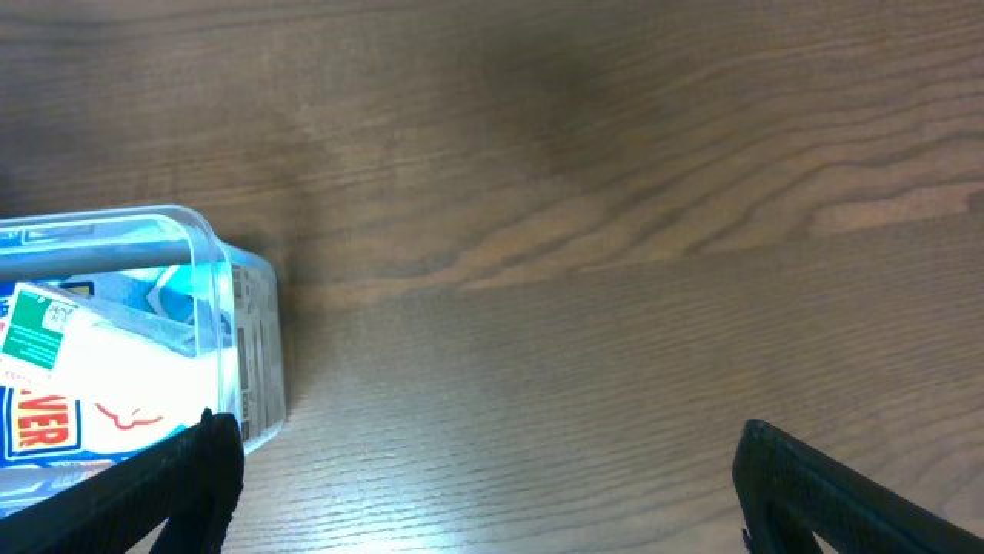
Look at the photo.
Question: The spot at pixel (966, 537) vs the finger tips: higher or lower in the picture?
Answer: Lower.

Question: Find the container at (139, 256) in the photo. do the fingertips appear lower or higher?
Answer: Lower.

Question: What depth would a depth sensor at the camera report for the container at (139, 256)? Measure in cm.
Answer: Roughly 26.9 cm.

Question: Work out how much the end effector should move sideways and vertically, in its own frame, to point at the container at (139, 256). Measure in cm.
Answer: Left by 19.1 cm; down by 3.1 cm.

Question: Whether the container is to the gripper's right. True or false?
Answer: false

